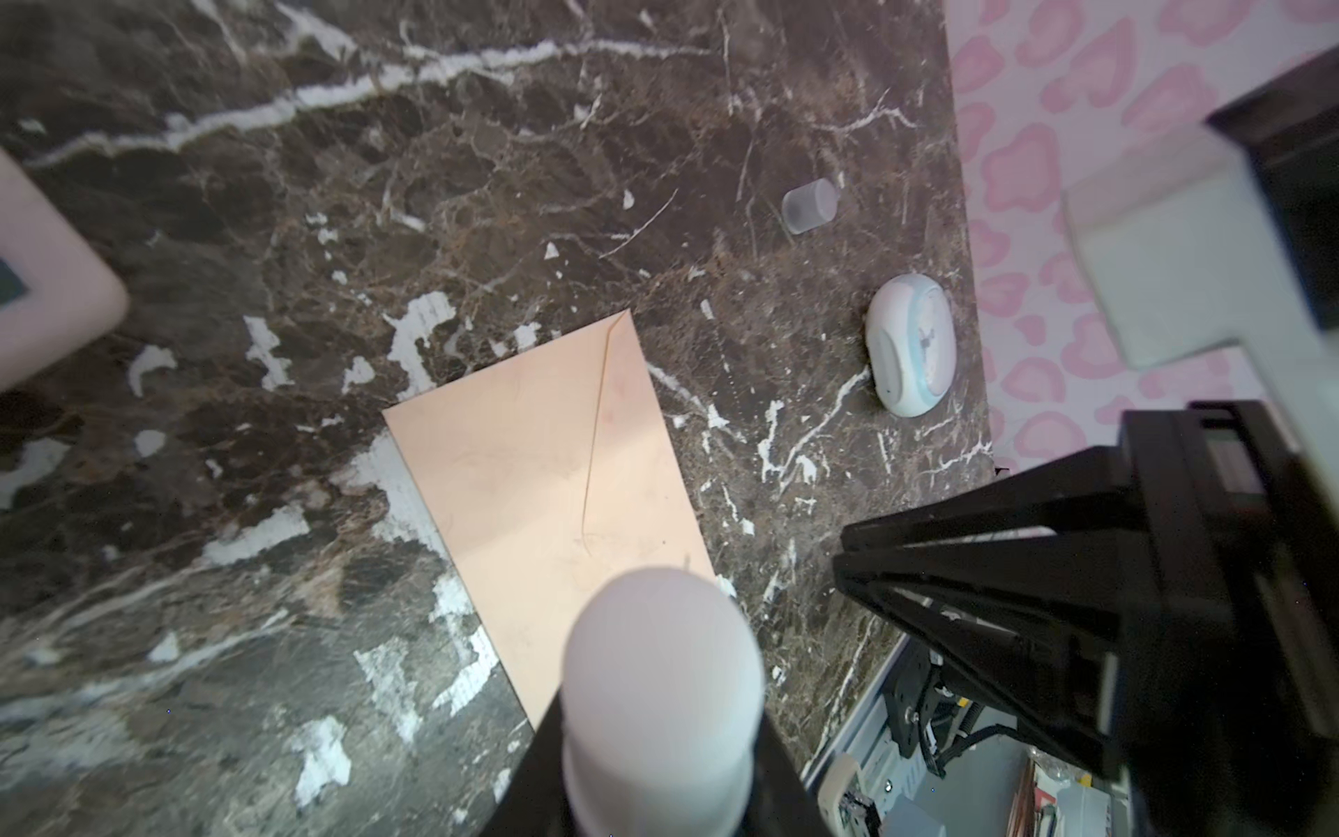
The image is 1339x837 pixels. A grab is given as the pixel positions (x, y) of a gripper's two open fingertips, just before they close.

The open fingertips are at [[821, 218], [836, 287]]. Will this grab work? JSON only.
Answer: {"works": false, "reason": "misses"}

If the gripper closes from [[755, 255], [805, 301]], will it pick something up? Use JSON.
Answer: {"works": false, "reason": "misses"}

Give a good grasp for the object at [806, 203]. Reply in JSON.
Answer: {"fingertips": [[790, 172], [808, 247]]}

